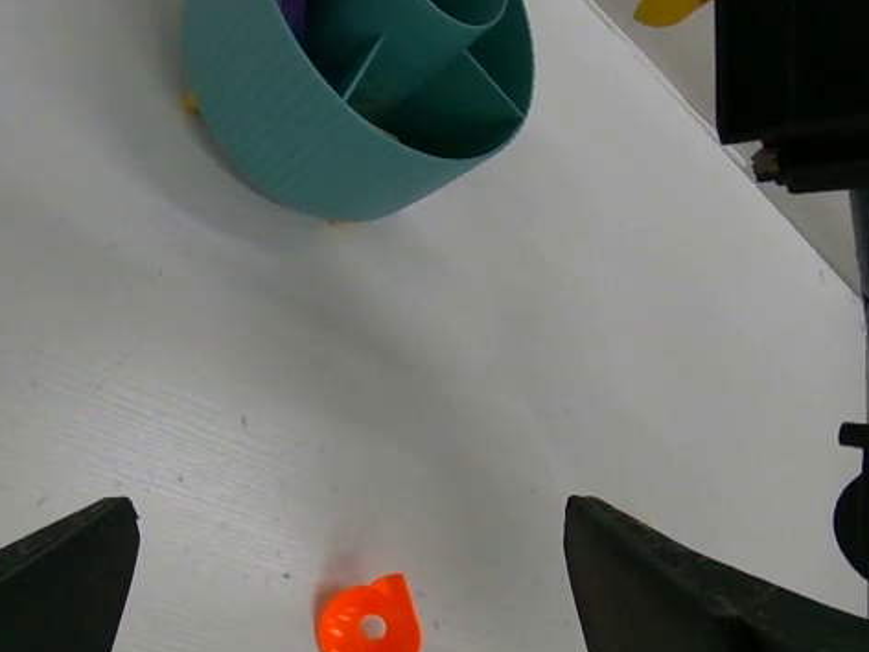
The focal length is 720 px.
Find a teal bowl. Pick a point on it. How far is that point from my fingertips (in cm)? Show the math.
Where the fingertips would meet: at (345, 512), depth ≈ 14.9 cm
Teal bowl: at (288, 115), depth ≈ 28.2 cm
Forward = object depth - fingertip depth = 28.2 - 14.9 = 13.3 cm
Right of the fingertips ≈ -2.8 cm
Down from the fingertips ≈ -14.2 cm
Straight-line distance = √(forward² + right² + down²) = √(13.3² + (-2.8)² + (-14.2)²) = 19.7 cm
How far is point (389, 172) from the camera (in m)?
0.30
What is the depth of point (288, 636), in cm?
32.6
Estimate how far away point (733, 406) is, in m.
0.60
